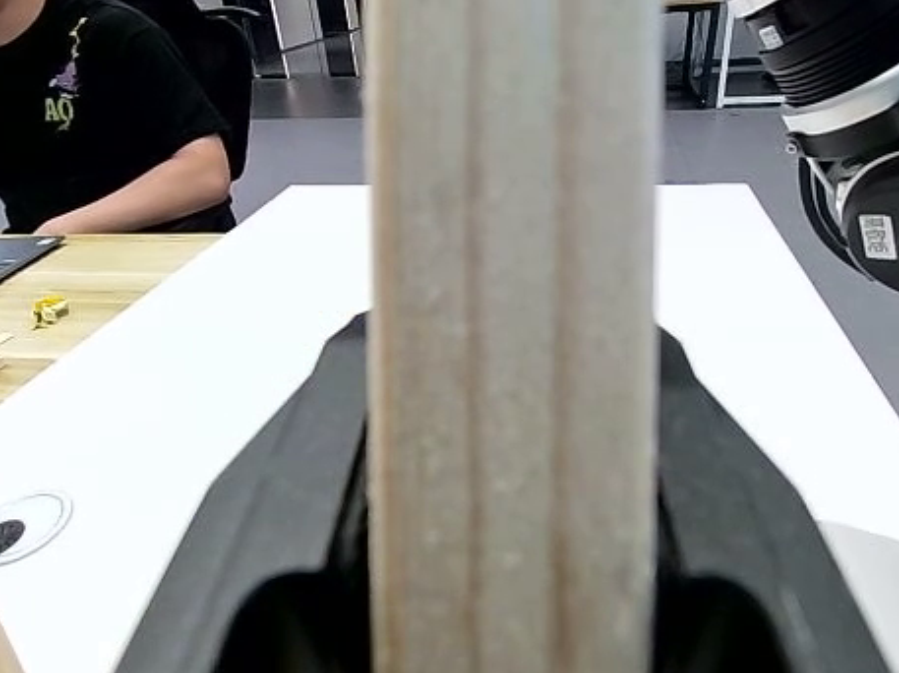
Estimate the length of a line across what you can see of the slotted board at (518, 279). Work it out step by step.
Actual size ~ 2.4 cm
Endpoints: (372, 279), (652, 279)
Size in pixels = 652 - 372 = 280 px
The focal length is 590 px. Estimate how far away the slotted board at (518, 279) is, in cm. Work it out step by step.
Distance = focal length * actual size / size in pixels = 590 * 2.4 / 280 = 5.1 cm
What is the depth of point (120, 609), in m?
0.336
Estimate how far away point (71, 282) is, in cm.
72.6
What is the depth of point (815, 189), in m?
0.280
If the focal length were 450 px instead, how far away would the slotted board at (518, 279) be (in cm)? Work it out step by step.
Distance = focal length * actual size / size in pixels = 450 * 2.4 / 280 = 3.9 cm
